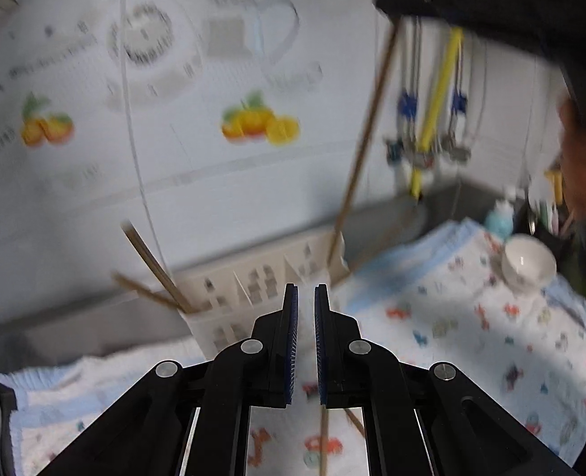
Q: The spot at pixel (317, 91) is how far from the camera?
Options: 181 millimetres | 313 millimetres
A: 313 millimetres
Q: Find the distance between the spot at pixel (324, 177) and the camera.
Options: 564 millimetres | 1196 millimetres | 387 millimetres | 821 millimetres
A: 387 millimetres
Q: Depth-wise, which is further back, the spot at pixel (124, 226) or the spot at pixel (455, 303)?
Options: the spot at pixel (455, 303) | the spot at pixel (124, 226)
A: the spot at pixel (455, 303)
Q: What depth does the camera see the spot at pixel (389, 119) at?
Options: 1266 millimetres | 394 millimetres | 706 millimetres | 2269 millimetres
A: 394 millimetres
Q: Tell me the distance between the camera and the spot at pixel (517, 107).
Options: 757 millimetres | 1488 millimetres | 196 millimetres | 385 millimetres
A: 385 millimetres
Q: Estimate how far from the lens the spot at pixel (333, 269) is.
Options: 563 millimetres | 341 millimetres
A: 341 millimetres
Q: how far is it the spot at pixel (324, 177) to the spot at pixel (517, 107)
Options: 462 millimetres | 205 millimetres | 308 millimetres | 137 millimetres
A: 462 millimetres
